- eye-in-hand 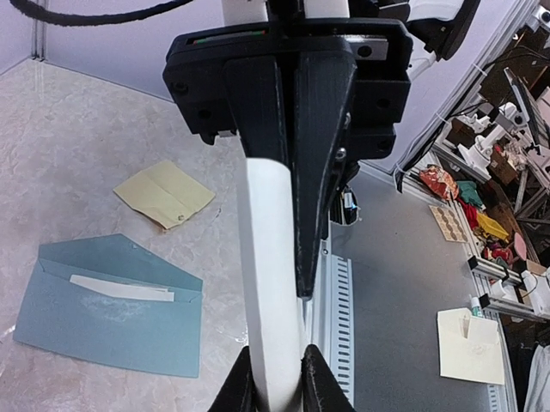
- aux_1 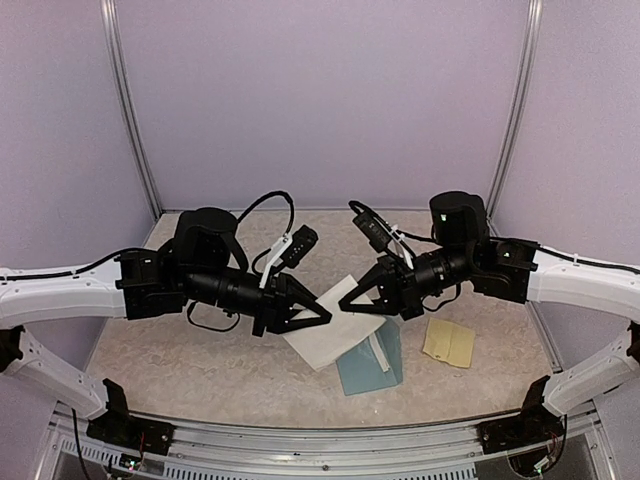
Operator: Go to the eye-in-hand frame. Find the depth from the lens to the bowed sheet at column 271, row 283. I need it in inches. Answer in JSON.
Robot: {"estimate_in": 2.9}
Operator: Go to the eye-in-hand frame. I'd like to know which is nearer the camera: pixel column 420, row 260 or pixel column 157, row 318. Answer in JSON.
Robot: {"estimate": "pixel column 157, row 318"}
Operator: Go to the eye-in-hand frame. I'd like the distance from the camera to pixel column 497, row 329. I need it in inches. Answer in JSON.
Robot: {"estimate_in": 19.6}
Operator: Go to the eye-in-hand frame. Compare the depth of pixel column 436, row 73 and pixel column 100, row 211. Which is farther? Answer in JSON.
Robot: {"estimate": "pixel column 436, row 73"}
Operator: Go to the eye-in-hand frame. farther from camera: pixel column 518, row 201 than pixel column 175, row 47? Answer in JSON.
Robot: {"estimate": true}
